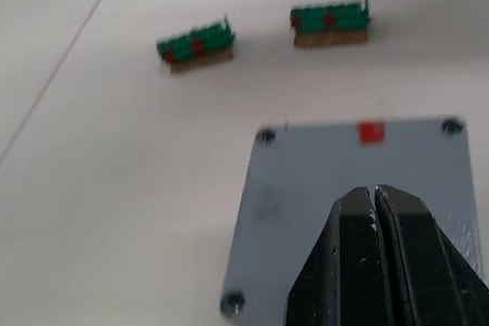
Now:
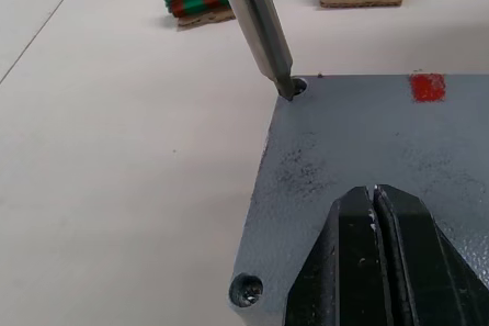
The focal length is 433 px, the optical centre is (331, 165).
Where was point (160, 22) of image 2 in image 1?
[155, 71]
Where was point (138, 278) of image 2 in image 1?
[149, 299]
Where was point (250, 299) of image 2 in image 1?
[233, 311]
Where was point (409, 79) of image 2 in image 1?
[357, 124]
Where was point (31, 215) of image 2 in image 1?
[54, 251]
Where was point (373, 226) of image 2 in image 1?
on the gripper
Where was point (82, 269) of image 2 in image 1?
[101, 294]
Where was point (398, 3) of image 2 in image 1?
[362, 42]
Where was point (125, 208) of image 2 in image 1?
[134, 239]
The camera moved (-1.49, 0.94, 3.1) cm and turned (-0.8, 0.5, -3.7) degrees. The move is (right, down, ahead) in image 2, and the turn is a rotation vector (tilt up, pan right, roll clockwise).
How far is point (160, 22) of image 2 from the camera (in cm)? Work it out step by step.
In image 1: (155, 71)
Lens distortion: small
Corrected for the turn = (155, 71) rotated by (0.8, -0.5, 3.7) degrees = (157, 53)
Disparity in y = 53 − 22 = 31 px
Pixels from centre = 53 − 165 = -112 px
Depth = (focal length × move down − pixels from centre × move ahead) ÷ disparity = (433 × 0.94 − (-112) × 3.1) ÷ 31 = (407.02 − (-347.2)) ÷ 31 = 754.22 ÷ 31 = 24.3 cm
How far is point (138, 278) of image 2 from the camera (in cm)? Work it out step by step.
In image 1: (149, 299)
Lens distortion: small
Corrected for the turn = (149, 299) rotated by (0.8, -0.5, 3.7) degrees = (137, 281)
Disparity in y = 281 − 278 = 3 px, too small to triangulate
Depth by eye ≈ 16.3 cm
